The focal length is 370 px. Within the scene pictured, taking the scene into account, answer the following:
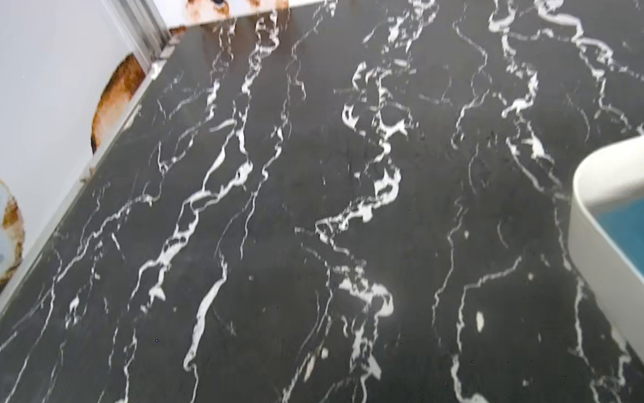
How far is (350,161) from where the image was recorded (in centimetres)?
25.8

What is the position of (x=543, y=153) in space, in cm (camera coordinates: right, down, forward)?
(13.4, -2.7, 22.2)

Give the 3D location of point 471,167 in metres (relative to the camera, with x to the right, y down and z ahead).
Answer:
(0.092, -0.019, 0.228)

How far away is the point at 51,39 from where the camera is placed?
35.5 cm

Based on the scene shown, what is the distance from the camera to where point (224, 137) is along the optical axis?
12.33 inches

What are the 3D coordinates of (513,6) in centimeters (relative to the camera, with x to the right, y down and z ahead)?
(16.9, -16.0, 33.1)

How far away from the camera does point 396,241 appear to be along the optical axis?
209 mm

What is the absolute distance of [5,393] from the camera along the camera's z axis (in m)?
0.214

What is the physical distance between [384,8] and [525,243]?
29.1cm

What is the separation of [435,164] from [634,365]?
137 mm

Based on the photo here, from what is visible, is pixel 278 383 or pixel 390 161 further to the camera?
pixel 390 161

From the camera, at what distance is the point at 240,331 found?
198mm

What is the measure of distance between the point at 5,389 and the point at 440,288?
25.0 centimetres

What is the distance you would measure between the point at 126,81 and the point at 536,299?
1.435 feet

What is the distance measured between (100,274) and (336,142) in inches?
7.12

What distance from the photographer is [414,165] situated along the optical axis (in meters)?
0.242

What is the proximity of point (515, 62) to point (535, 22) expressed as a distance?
2.27 inches

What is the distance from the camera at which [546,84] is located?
10.14 inches

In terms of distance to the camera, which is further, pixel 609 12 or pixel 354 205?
pixel 609 12

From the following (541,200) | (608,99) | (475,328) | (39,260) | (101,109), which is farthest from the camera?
(101,109)

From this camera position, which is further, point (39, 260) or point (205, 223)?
point (39, 260)

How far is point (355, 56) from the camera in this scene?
0.344 meters

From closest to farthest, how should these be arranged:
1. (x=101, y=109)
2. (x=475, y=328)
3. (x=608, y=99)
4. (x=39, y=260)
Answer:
1. (x=475, y=328)
2. (x=608, y=99)
3. (x=39, y=260)
4. (x=101, y=109)
